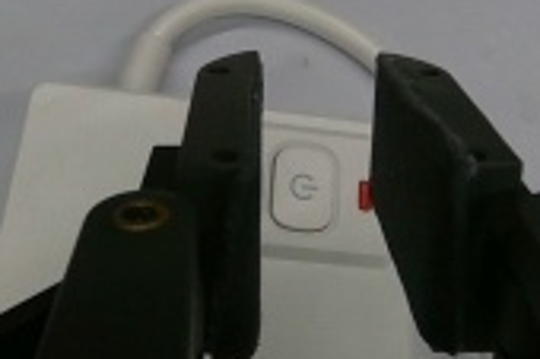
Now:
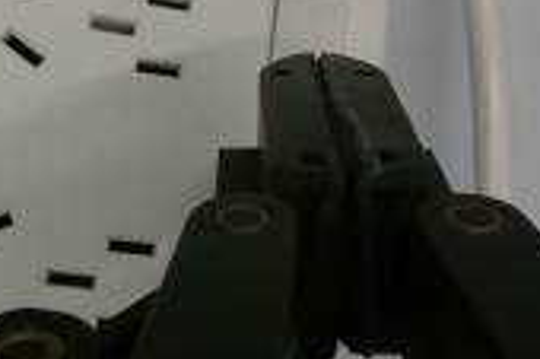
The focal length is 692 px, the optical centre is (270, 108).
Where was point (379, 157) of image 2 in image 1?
on the gripper
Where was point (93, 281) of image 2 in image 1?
out of view
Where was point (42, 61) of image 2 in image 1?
out of view
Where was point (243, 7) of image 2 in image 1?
out of view
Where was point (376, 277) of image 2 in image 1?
on the gripper
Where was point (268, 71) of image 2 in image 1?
out of view
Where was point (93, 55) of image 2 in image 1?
out of view
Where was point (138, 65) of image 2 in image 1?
out of view
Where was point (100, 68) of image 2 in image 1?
out of view
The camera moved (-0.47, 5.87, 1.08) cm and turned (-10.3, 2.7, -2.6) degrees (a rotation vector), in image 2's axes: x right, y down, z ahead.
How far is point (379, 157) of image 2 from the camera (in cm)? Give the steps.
Match in image 1: it moves with the camera, so can't triangulate
Estimated depth ~ 8.0 cm
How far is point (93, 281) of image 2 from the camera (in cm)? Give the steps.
Match in image 1: out of view, so can't triangulate
Estimated depth ~ 11.5 cm
